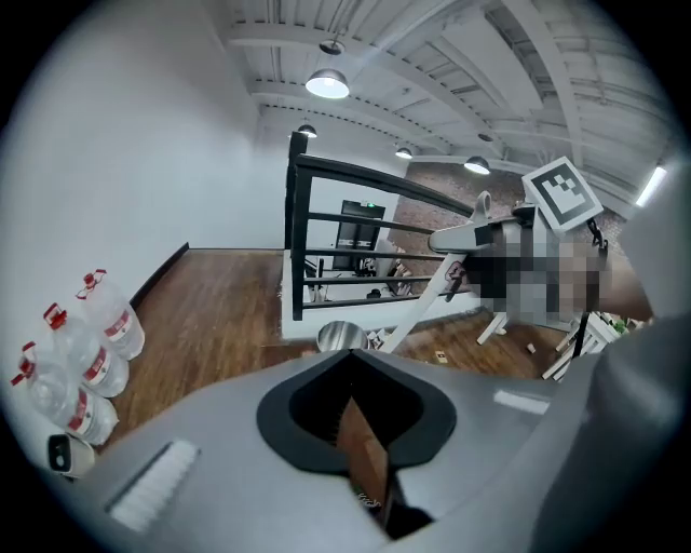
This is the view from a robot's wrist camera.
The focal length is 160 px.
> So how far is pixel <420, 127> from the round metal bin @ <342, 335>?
Around 5.469 m, point to point.
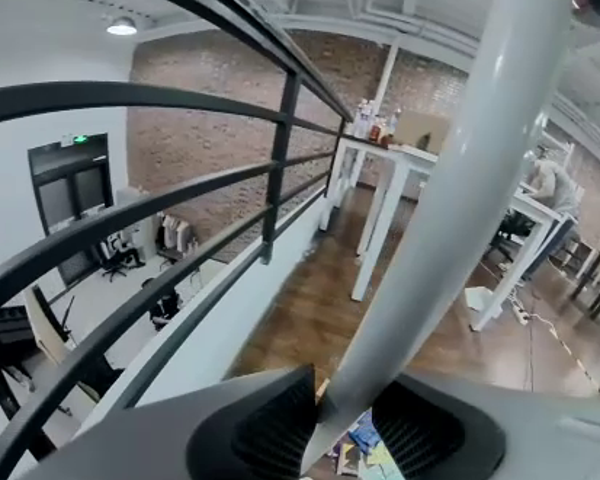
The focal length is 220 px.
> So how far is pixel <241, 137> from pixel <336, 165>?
Around 3.071 m, point to point.
